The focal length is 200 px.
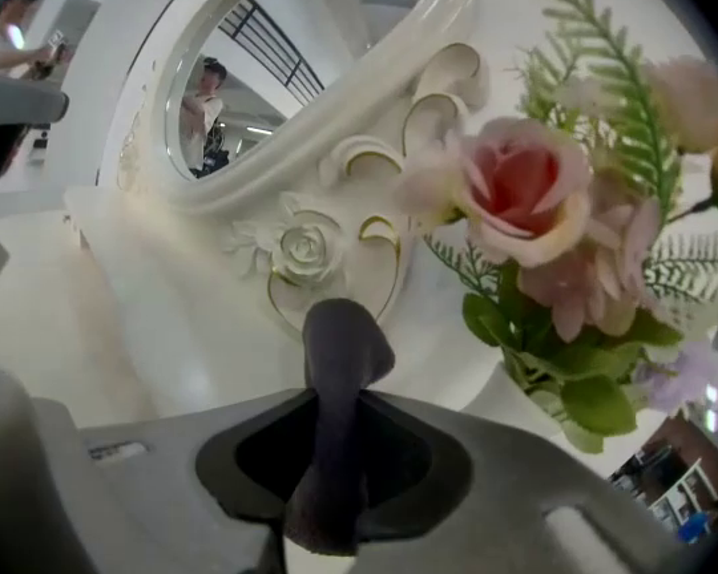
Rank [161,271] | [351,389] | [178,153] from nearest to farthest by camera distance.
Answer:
1. [351,389]
2. [161,271]
3. [178,153]

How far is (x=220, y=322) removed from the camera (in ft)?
0.575

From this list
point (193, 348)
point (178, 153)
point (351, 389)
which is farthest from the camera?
point (178, 153)

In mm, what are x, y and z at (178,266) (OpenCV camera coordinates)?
(-234, -28, 203)

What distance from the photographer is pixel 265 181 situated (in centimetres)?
16.4

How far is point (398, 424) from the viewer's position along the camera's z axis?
0.224 ft

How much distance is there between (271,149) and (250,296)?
0.519 feet

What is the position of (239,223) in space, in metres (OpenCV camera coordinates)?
(-0.131, -0.071, 0.195)

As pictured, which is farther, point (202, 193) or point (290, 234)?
point (202, 193)

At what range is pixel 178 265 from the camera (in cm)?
20.5

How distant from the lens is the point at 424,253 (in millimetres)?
152

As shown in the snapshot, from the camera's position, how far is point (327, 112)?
5.36 inches

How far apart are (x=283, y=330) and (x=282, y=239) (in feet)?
0.322

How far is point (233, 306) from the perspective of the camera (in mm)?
205

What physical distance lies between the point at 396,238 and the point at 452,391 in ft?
0.498

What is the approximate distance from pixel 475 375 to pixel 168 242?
0.434 metres

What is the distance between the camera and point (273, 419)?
6.4 cm

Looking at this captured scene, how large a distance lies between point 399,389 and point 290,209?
0.672 ft

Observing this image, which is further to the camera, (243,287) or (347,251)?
(243,287)

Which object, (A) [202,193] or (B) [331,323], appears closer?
(B) [331,323]

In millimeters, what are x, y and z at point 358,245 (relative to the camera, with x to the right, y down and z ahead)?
(0, -35, 165)

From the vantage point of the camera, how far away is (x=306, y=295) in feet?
0.603

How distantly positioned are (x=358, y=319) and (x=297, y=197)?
5.07 inches
